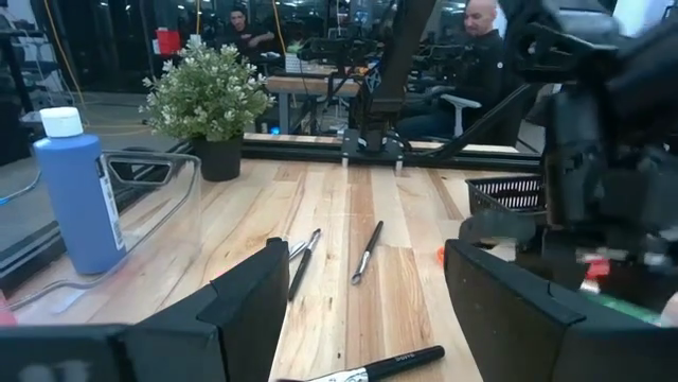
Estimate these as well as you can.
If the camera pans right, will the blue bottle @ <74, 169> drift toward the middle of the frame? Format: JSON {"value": "no"}
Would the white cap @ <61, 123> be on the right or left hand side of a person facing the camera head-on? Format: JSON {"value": "right"}
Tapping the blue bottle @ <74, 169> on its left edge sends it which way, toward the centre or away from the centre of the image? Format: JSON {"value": "toward the centre"}
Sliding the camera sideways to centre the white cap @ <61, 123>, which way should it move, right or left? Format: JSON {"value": "left"}
